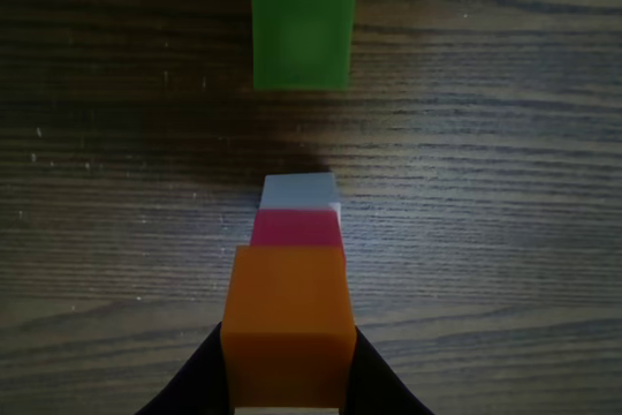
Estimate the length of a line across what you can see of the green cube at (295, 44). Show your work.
Physical size ≈ 2.6 cm
Edge pixels: (252, 44), (350, 44)
Size in the image = 350 - 252 = 98 px
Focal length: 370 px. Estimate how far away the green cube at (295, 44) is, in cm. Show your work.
Depth = focal length × physical size / size in the image = 370 × 2.6 / 98 = 9.8 cm
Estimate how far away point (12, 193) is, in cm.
14.7
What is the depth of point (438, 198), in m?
0.14
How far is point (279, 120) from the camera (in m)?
0.13
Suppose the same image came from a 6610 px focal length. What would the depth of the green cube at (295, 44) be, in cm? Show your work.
Depth = focal length × physical size / size in the image = 6610 × 2.6 / 98 = 175.4 cm
